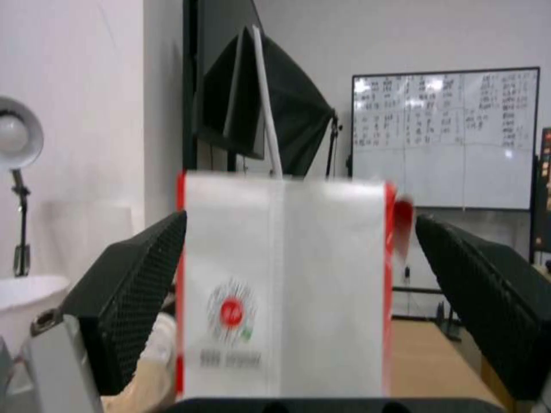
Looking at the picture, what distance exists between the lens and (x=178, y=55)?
1052 mm

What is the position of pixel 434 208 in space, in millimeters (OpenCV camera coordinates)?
(1366, 0, 2424)

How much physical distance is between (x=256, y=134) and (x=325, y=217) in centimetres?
125.1

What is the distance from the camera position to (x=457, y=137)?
2.349 meters

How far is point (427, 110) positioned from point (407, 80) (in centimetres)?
26.7

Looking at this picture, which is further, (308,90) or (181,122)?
(308,90)

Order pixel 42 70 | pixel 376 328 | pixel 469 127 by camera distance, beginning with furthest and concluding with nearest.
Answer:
pixel 469 127
pixel 42 70
pixel 376 328

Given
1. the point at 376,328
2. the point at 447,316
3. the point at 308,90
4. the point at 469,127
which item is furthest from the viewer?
the point at 447,316

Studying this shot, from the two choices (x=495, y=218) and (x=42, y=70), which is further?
(x=495, y=218)

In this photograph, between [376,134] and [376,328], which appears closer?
[376,328]

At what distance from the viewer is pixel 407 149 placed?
2423 mm

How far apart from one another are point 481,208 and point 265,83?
2.144m

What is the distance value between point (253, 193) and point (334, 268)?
8.4 cm

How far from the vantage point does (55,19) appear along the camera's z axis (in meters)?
0.901

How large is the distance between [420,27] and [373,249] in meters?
2.982

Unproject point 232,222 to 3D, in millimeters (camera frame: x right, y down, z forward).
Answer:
(-40, 10, 247)

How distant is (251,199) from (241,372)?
4.59 inches

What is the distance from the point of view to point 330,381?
0.229 meters

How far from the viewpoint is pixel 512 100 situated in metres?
2.261

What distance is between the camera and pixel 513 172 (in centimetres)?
230.1

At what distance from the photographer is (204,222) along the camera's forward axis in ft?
0.810

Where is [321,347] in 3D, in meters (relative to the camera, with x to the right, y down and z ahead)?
(0.037, 0.087, 0.231)

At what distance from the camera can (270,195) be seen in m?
0.246
